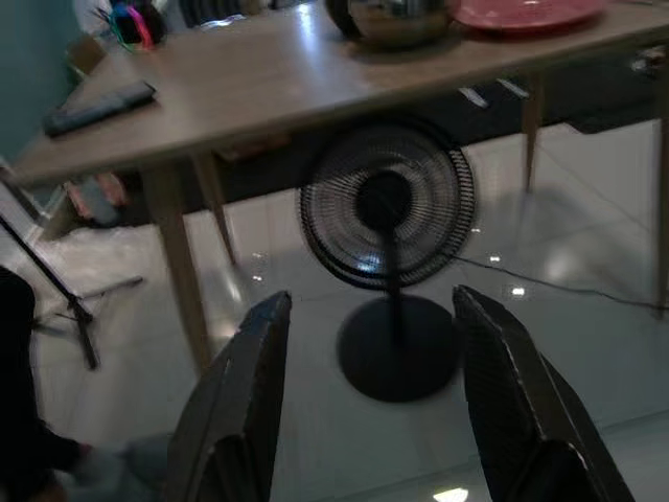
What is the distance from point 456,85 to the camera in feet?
1.690

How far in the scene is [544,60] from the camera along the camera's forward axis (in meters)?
0.510

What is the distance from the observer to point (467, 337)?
97mm

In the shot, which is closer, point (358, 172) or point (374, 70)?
point (374, 70)

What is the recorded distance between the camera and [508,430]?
0.250ft

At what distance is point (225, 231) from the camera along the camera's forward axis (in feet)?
4.457

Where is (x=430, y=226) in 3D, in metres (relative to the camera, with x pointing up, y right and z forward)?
(0.045, 0.173, 0.817)

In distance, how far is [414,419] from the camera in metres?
0.932

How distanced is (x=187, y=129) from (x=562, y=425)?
1.844 feet

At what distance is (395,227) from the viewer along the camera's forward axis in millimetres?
804

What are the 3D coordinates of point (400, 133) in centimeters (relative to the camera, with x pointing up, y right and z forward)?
(20.9, 11.1, 77.5)

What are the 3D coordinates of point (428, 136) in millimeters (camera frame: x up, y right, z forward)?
(203, 159, 771)

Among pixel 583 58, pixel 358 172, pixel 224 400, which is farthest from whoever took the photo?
pixel 358 172

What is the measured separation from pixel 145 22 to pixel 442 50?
674 millimetres

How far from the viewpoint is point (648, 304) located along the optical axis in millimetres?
1072

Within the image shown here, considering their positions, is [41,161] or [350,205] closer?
[41,161]

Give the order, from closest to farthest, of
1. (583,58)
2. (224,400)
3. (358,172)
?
1. (224,400)
2. (583,58)
3. (358,172)

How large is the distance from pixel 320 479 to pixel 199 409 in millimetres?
911

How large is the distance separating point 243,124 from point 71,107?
15.73 inches

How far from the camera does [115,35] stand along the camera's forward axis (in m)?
0.938

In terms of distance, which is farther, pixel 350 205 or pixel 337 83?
pixel 350 205

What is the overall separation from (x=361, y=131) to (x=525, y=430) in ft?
2.413

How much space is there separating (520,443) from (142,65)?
0.962 meters
